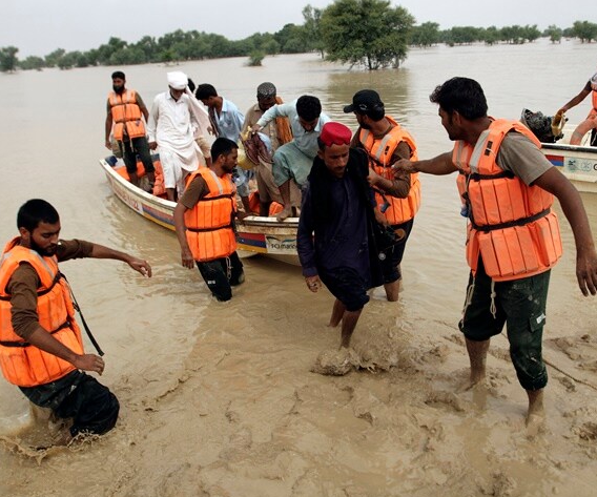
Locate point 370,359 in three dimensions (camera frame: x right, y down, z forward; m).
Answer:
(0.54, 0.84, 3.98)

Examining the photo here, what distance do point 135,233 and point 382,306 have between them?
441cm

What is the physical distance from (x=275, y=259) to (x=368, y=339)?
7.02ft

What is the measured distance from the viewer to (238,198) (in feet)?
23.4

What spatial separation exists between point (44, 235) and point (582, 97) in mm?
8459

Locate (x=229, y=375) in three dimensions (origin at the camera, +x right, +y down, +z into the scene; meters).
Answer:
(-0.53, 0.98, 4.05)

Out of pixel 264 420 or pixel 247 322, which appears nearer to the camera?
pixel 264 420

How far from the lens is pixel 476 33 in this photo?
74.4m

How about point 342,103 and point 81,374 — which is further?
point 342,103

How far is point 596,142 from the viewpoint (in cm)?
839

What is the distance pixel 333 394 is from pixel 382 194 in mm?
1693

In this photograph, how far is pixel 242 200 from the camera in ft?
20.9

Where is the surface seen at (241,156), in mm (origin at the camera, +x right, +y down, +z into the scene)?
(-642, -1036, 5884)

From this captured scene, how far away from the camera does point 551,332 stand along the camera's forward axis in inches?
173

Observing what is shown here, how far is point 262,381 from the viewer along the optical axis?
3923 millimetres

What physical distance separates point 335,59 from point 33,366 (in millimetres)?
35398

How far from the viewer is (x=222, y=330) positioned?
480 centimetres

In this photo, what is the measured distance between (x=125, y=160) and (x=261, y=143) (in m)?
3.92

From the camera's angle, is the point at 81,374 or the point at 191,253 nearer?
the point at 81,374

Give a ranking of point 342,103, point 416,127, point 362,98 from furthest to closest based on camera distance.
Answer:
1. point 342,103
2. point 416,127
3. point 362,98

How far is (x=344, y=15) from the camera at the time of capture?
3440 centimetres

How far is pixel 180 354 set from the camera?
4.48 metres

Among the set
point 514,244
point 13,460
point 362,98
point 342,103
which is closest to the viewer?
point 514,244
